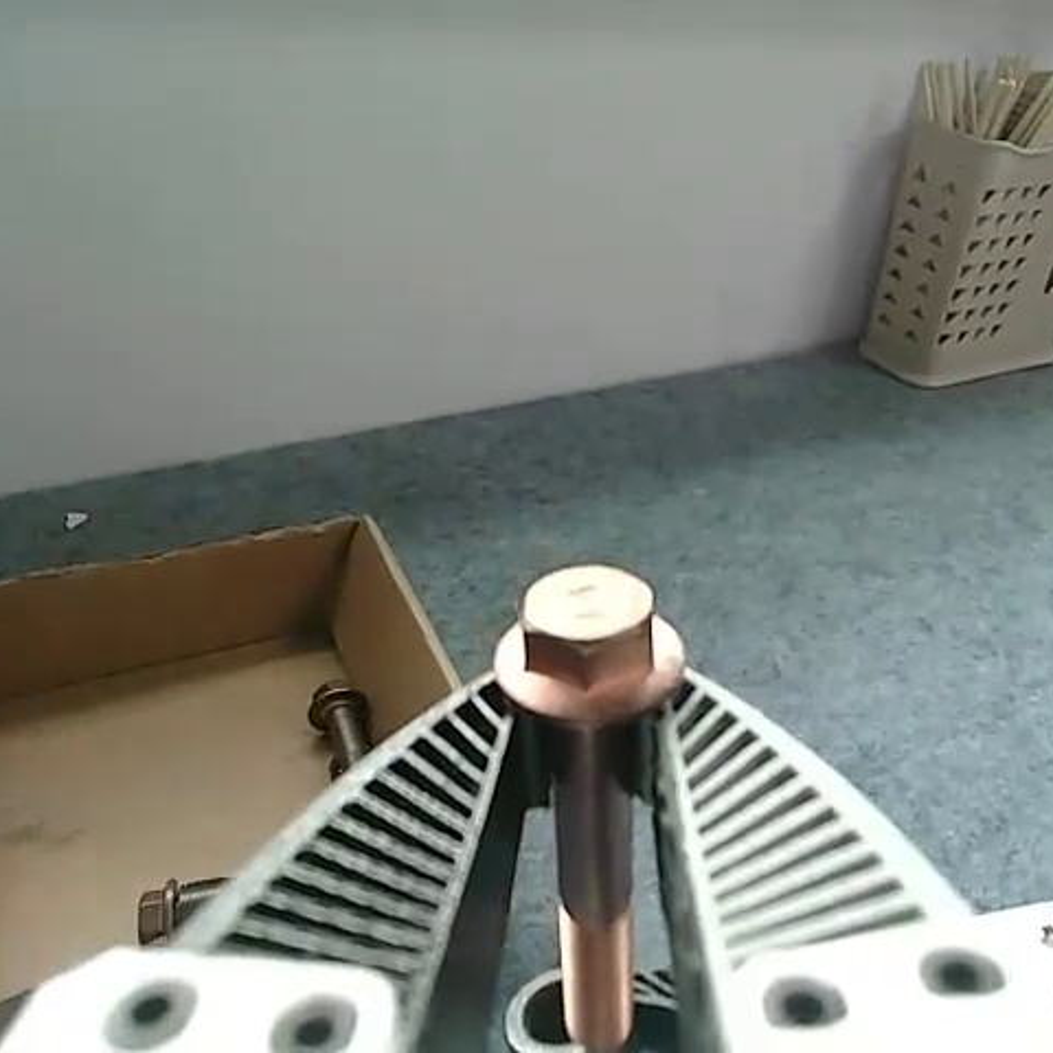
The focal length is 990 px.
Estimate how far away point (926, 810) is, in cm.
36.2
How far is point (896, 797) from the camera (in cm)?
36.5
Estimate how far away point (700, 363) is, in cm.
63.4
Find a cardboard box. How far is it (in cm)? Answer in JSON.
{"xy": [119, 740], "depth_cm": 34.4}
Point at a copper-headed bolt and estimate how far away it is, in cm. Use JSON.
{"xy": [591, 659], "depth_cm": 11.3}
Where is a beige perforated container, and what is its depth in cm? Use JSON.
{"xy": [997, 220], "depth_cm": 59.9}
